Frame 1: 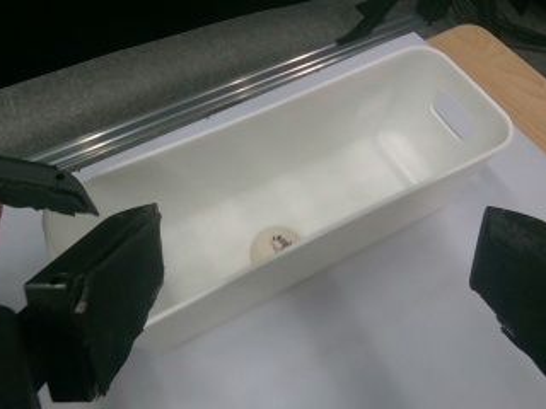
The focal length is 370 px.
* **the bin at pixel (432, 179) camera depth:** 21.2 cm
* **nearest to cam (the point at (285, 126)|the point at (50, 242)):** The point at (50, 242)
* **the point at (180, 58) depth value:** 130.4 cm
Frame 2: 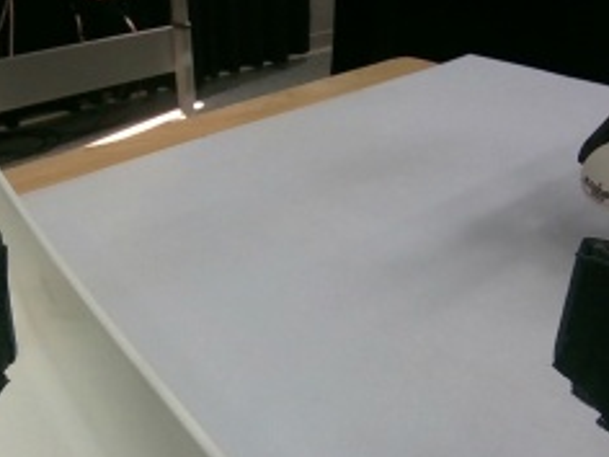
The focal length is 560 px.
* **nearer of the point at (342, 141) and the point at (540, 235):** The point at (540, 235)
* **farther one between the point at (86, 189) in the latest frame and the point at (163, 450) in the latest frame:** The point at (86, 189) in the latest frame
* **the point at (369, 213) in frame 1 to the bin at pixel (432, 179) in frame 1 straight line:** 4.3 cm
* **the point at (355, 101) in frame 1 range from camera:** 27.7 cm
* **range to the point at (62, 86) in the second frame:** 171.9 cm
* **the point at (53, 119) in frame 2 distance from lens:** 208.0 cm
